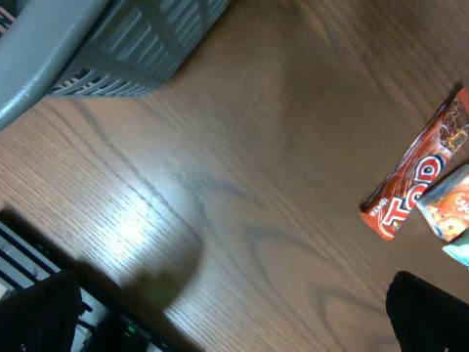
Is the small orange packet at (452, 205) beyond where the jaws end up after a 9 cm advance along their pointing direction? yes
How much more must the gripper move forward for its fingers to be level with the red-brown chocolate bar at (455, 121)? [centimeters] roughly 26 cm
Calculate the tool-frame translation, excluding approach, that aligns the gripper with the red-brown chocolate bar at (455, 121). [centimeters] right 24 cm and down 2 cm
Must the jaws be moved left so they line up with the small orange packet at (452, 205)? no
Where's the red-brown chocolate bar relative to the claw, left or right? right
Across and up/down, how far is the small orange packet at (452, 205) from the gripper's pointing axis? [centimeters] right 23 cm and down 10 cm
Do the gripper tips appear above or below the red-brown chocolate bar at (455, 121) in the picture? below
